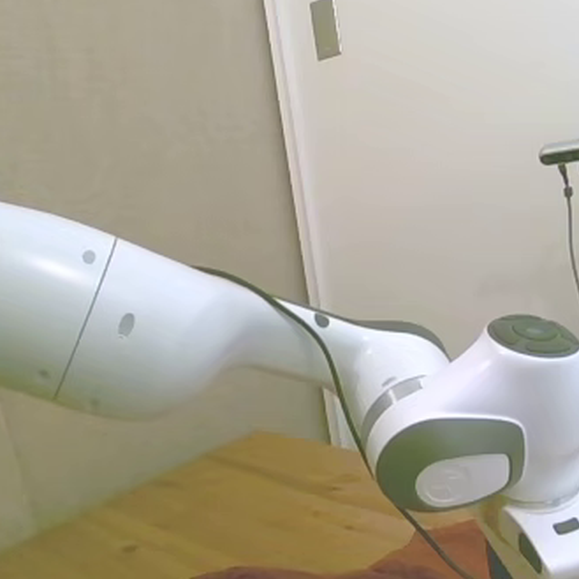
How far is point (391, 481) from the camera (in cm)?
48.6
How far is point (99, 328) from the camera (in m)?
0.374
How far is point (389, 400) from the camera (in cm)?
50.4
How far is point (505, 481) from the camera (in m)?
0.494
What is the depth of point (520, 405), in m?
0.485
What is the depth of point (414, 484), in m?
0.481
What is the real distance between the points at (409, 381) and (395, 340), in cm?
6.4
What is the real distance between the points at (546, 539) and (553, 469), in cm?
5.4
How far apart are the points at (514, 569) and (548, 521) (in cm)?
10.2
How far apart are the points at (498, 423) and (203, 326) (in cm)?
21.3
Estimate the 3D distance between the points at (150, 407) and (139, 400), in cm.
1.0
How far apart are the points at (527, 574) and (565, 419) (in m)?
0.167
